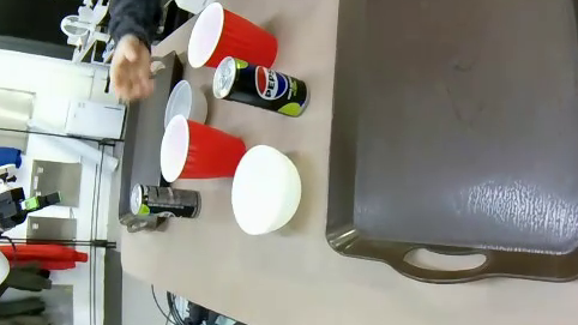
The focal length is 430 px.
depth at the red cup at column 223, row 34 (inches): 21
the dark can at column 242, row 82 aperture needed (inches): 2
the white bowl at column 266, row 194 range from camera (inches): 21
